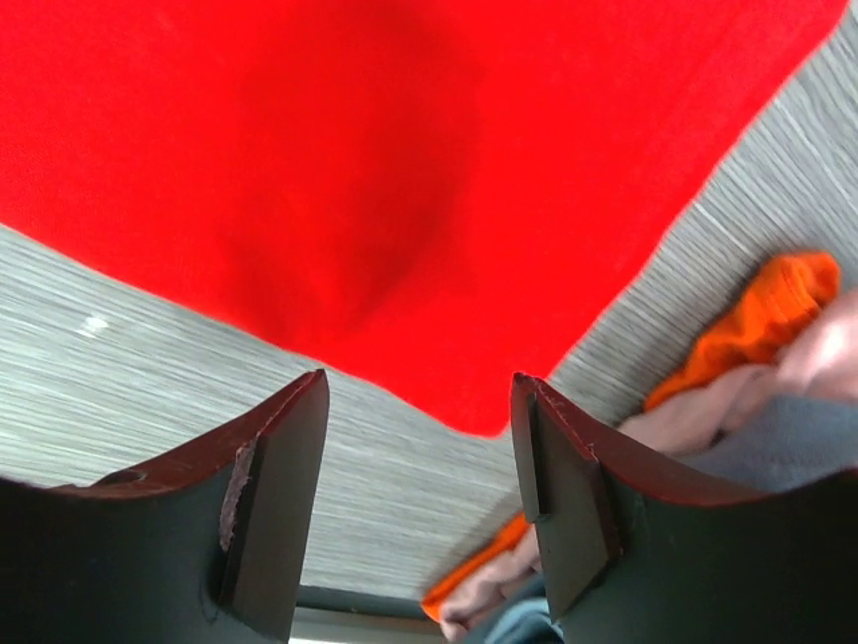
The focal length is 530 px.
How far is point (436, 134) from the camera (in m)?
0.14
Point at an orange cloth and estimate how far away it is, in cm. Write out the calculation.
Position in the image: (794, 287)
Edge pixels: (723, 318), (770, 362)
Span in the image = √((770 - 723)² + (362 - 318)²) = 64 px
Physical span ≈ 2.3 cm
Depth = focal length · physical span / span in the image = 530 · 2.3 / 64 = 19.0 cm
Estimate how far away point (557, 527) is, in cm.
10.5
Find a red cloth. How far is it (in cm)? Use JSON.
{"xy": [409, 191], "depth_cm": 14.6}
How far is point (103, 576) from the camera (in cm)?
5.4
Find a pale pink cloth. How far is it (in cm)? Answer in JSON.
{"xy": [818, 368], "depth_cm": 17.3}
